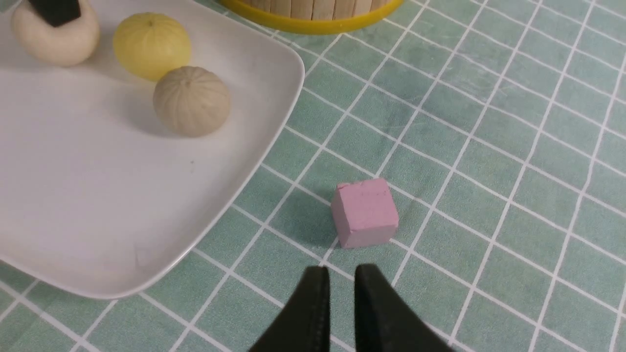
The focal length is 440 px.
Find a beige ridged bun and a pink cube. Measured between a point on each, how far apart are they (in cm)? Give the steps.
Beige ridged bun: at (191, 100), depth ≈ 28.4 cm
Pink cube: at (364, 213), depth ≈ 25.9 cm
Gap in the image plane ≈ 12.8 cm
Depth gap = 28.4 - 25.9 = 2.5 cm
Distance = sqrt(gap in the image plane^2 + depth gap^2) = sqrt(12.8^2 + 2.5^2) = 13.0 cm
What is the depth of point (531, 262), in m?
0.29
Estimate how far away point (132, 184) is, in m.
0.29
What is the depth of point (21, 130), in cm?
29.8
